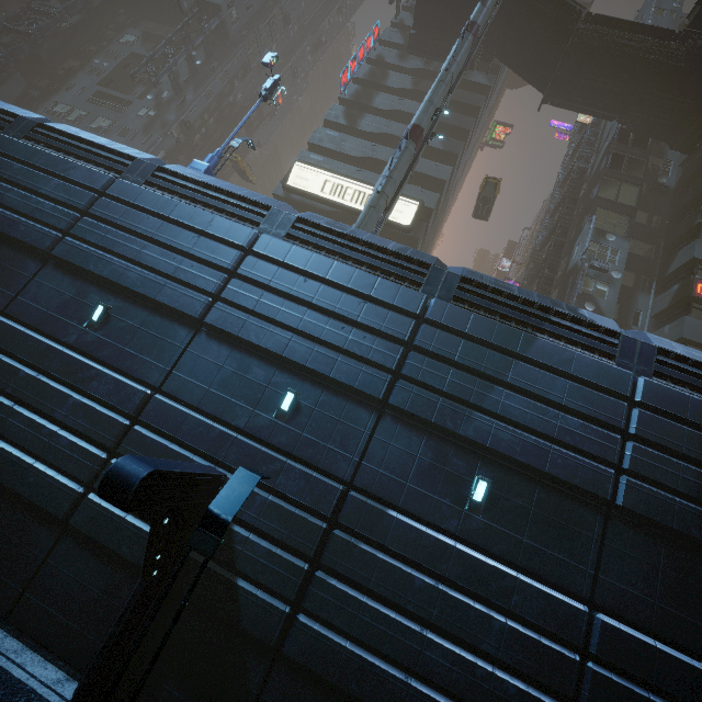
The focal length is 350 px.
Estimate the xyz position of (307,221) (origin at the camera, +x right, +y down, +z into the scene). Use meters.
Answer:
(-1.52, -4.57, 12.33)

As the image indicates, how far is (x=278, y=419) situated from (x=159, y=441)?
311 centimetres

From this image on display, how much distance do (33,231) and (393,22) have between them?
39670mm

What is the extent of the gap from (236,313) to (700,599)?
530 inches

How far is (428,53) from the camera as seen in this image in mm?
30516

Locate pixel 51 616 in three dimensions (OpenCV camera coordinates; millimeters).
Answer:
(-6911, 6128, 8086)

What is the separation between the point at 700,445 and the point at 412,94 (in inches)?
1355

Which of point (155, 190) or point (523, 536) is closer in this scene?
point (523, 536)

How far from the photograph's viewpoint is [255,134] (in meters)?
48.7

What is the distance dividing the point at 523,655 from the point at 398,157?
694 inches

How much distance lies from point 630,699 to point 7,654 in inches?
510

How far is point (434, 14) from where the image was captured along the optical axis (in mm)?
28500

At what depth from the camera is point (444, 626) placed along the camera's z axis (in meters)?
7.68

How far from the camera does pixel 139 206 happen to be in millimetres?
12133

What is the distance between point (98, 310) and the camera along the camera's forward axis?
10.8 metres

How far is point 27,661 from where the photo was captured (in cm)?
743

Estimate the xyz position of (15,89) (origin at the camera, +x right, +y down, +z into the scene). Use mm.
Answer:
(-33832, -26412, 35438)

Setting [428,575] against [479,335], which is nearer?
[428,575]

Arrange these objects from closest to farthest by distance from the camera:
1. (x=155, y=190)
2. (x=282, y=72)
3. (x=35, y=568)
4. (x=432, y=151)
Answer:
1. (x=35, y=568)
2. (x=155, y=190)
3. (x=432, y=151)
4. (x=282, y=72)

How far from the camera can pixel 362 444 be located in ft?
30.5

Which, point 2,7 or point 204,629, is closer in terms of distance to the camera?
point 204,629

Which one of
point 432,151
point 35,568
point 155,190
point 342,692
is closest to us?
point 342,692

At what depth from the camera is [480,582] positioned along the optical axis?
7.96 meters
